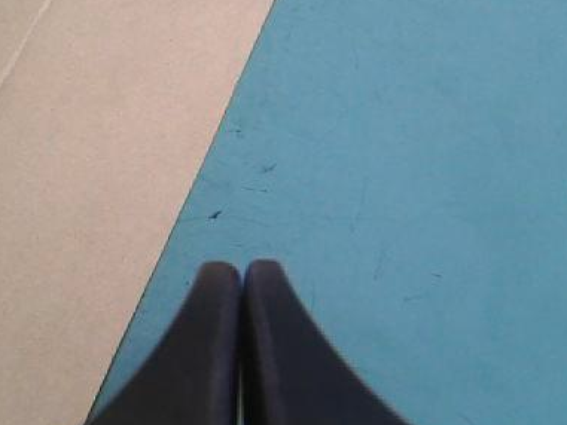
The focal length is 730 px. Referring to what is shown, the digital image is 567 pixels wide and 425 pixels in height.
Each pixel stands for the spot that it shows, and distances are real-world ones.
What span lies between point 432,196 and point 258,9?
12.4 centimetres

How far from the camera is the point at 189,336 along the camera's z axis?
9.5cm

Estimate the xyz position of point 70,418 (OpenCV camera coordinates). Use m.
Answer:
(-0.084, 0.080, 0.296)

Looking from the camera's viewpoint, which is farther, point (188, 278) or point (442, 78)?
point (442, 78)

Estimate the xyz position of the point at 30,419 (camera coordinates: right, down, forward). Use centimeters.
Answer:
(-9.9, 8.0, 29.3)

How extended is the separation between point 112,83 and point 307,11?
0.348 feet

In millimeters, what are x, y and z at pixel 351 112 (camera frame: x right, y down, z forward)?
(33, -49, 356)

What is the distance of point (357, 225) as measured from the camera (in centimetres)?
34.2

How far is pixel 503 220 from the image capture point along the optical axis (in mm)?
356

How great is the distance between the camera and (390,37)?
1.215ft

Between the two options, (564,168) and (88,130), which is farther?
(564,168)

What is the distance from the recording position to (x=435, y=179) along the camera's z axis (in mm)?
355

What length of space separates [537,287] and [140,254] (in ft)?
0.589

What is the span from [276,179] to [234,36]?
75mm

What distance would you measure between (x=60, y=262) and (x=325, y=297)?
0.115 m

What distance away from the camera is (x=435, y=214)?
350 mm

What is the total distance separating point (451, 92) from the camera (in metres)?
0.368

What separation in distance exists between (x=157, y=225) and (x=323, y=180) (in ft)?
0.262

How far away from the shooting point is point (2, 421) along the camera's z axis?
0.291m

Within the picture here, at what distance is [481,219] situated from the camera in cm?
35.4

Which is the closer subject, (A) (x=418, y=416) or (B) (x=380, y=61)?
(A) (x=418, y=416)
